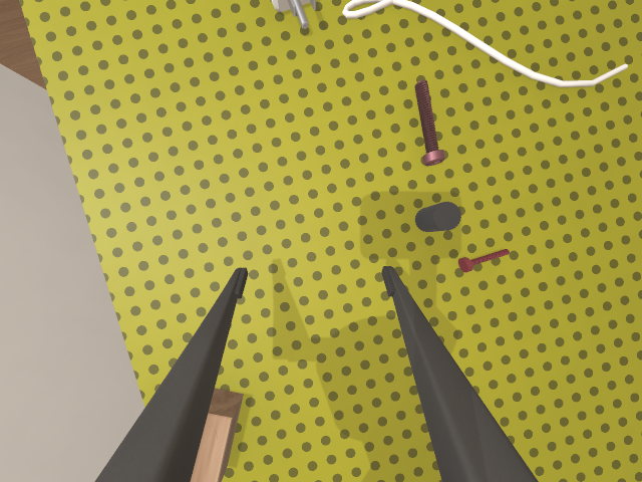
[request] Depth to the point at x=105, y=112, please.
(A) 28.5 centimetres
(B) 54.7 centimetres
(C) 14.8 centimetres
[reply] C
[request] Tell me if the bolt at x=468, y=264 is beyond 6 centimetres from the camera.
(A) No
(B) Yes
[reply] B
[request] Camera distance of the cap at x=438, y=217?
(A) 9.0 centimetres
(B) 27.7 centimetres
(C) 13.1 centimetres
(D) 19.1 centimetres
[reply] C
[request] The point at x=170, y=151 — depth?
(A) 8.4 centimetres
(B) 14.9 centimetres
[reply] B
